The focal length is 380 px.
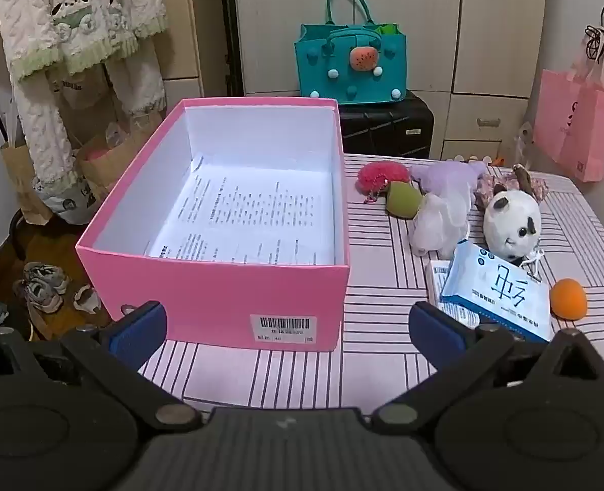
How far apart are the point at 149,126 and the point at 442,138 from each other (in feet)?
3.37

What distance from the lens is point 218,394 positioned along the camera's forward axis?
284 millimetres

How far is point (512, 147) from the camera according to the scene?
1223 millimetres

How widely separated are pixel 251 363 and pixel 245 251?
13.2 centimetres

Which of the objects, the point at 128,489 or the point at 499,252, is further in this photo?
the point at 499,252

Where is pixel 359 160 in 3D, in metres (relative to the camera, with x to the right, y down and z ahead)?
(0.086, -0.124, 0.544)

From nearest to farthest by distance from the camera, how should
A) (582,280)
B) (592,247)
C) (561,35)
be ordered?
1. (582,280)
2. (592,247)
3. (561,35)

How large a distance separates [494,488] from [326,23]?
1144 millimetres

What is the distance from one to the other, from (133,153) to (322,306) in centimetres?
100.1

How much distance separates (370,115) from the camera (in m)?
0.98

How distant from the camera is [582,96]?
775 mm

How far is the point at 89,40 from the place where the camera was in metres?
0.72

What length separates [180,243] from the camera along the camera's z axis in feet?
1.33

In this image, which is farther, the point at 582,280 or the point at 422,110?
the point at 422,110

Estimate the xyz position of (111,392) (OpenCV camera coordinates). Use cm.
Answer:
(-3.8, 3.0, 6.5)

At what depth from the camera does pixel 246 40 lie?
1012 millimetres

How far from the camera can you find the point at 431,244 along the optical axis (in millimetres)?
376

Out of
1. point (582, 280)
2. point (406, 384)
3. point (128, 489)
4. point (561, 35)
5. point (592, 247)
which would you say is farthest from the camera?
point (561, 35)

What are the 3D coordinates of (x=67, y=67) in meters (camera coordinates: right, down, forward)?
(-0.567, -0.421, 0.712)

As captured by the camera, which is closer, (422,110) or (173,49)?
(422,110)

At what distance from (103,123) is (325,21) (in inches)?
34.58

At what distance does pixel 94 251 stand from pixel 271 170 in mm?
307

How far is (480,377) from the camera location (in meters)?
0.07
